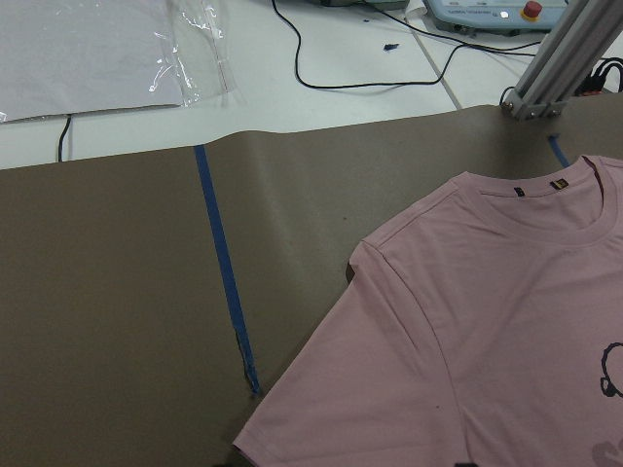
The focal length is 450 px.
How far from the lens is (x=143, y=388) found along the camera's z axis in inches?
13.28

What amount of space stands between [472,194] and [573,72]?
17.8cm

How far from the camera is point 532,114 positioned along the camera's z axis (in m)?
0.534

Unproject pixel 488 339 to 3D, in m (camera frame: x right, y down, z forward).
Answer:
(0.153, 0.089, 0.392)

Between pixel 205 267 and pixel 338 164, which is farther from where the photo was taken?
pixel 338 164

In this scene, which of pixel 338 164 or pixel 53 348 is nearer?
pixel 53 348

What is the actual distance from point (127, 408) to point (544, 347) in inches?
13.58

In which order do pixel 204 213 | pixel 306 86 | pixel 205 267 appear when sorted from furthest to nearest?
pixel 306 86
pixel 204 213
pixel 205 267

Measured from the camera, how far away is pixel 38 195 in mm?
409

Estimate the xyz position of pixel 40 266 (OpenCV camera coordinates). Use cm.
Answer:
(-22.6, 2.5, 37.6)

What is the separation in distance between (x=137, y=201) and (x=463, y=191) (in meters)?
0.325

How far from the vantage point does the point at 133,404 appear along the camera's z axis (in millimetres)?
331

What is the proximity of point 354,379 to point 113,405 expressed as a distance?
18.1 centimetres

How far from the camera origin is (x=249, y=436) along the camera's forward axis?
32.8 cm

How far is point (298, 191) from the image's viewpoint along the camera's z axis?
449mm

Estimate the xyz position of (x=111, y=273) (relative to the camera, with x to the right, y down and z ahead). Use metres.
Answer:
(-0.168, 0.032, 0.380)

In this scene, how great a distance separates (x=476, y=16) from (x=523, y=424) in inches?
27.20

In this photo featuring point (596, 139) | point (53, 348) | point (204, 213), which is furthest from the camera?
point (596, 139)

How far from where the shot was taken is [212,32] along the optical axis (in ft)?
2.349

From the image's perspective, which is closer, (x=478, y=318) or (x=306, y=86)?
(x=478, y=318)

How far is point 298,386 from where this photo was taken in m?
0.351

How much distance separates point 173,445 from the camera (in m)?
0.321

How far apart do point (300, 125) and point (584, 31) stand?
35.0cm
